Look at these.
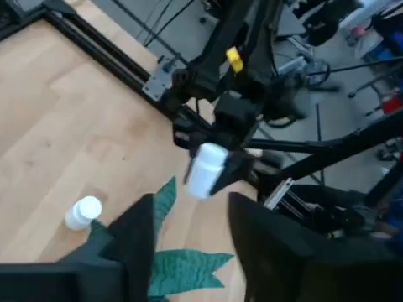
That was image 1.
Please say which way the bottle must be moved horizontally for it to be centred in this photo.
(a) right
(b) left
a

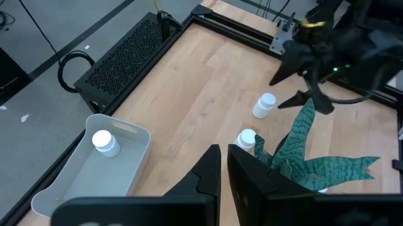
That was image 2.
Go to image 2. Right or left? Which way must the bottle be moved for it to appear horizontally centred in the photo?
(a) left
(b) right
a

